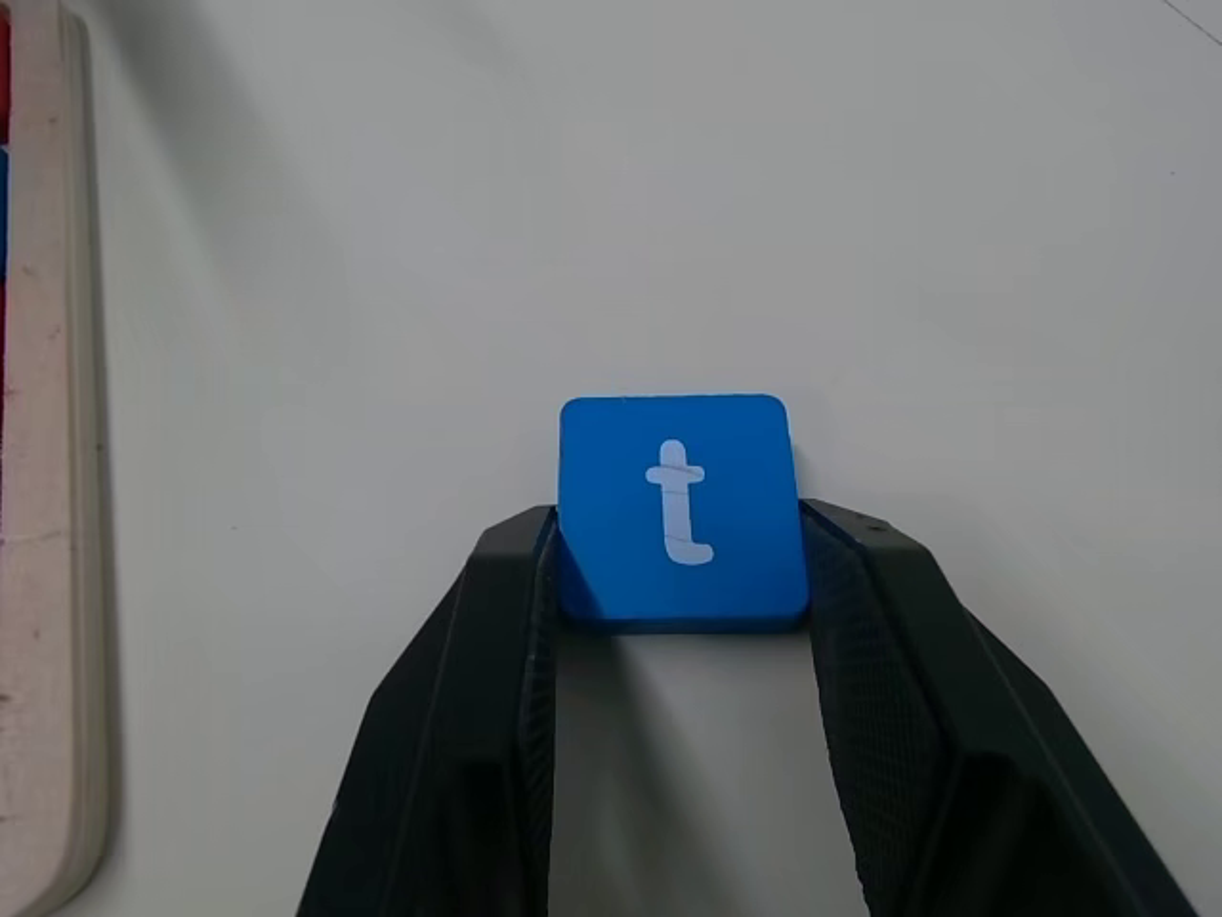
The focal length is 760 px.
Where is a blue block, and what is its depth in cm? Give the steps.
Location: (680, 524)
Endpoints: (560, 513), (799, 513)
Size in the image = 799 − 560 = 239 px
Real size ≈ 3.0 cm
Depth = focal length × real size / size in the image = 760 × 3.0 / 239 = 9.5 cm
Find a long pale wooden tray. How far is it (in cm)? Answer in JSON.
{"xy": [52, 686], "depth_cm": 9.3}
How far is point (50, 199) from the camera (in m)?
0.135
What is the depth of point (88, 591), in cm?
10.1
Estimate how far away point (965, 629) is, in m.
0.067
